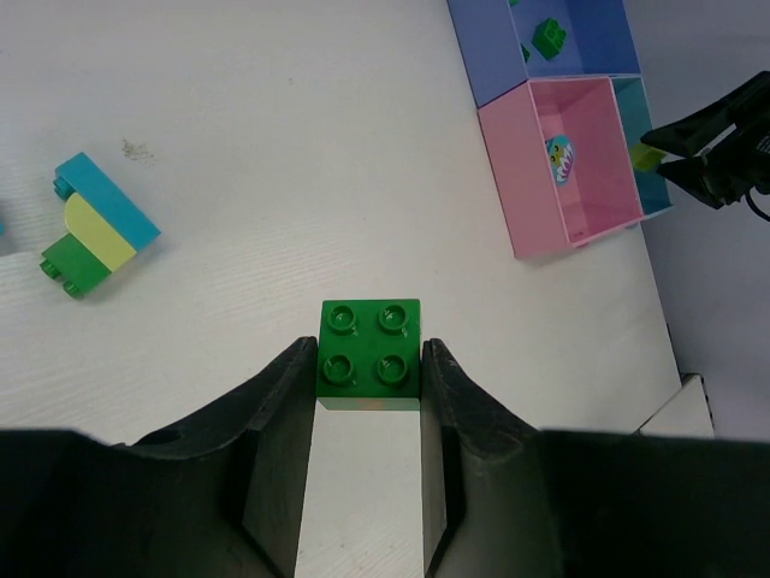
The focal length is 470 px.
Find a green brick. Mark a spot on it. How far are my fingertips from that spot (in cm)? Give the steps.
Where the fingertips would meet: at (362, 350), depth ≈ 14.9 cm
Green brick: at (70, 261), depth ≈ 26.6 cm
Ahead = object depth - fingertip depth = 26.6 - 14.9 = 11.7 cm
Right of the fingertips ≈ -17.1 cm
Down from the fingertips ≈ -3.7 cm
Distance = sqrt(ahead^2 + right^2 + down^2) = sqrt(11.7^2 + (-17.1)^2 + (-3.7)^2) = 21.0 cm
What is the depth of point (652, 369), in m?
0.647
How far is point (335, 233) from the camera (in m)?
0.396
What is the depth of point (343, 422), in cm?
38.5
